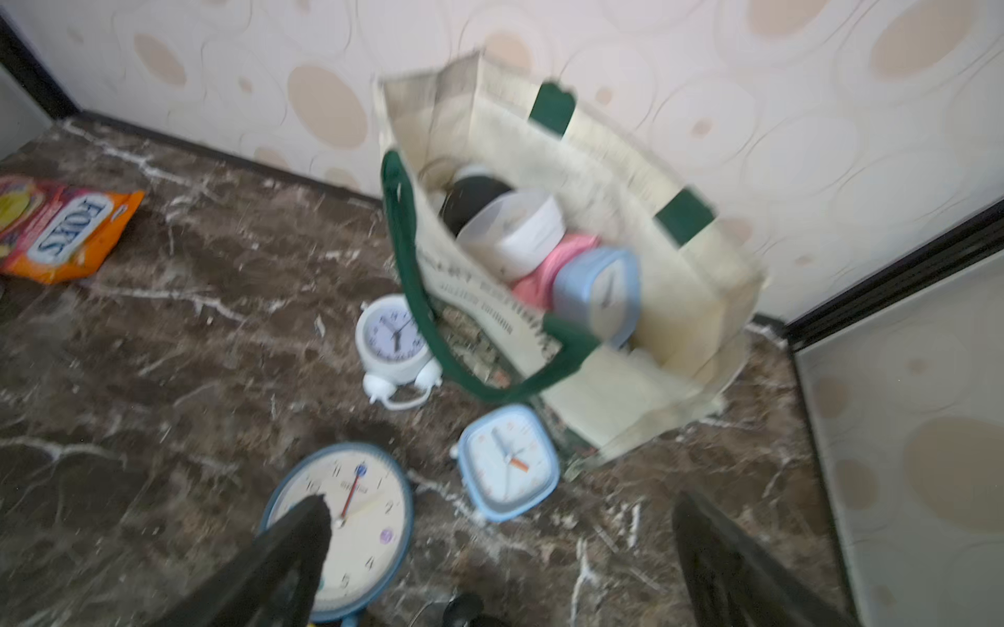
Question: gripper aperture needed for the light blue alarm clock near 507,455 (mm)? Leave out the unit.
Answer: 94

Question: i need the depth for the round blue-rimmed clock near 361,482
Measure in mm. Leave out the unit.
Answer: 322

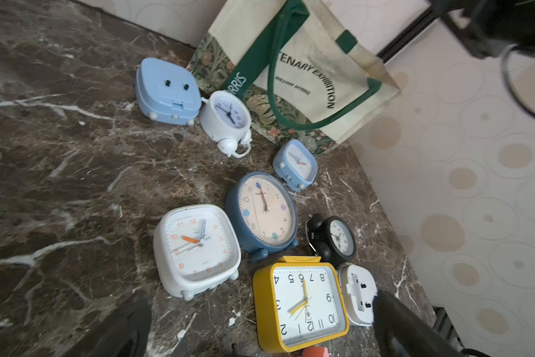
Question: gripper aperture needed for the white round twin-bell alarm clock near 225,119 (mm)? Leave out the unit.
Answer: 120

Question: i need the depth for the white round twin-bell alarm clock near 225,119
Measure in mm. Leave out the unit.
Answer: 407

